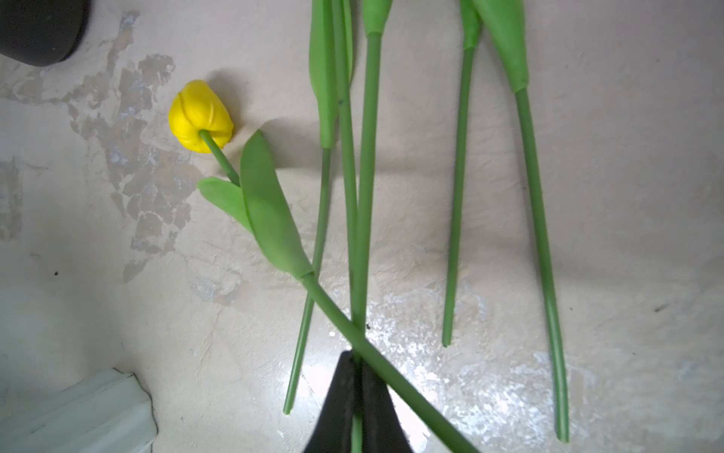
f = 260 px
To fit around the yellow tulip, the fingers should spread 0.03 metres.
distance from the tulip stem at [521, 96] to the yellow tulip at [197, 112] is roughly 0.18 metres
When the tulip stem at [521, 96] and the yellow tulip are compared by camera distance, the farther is the yellow tulip.
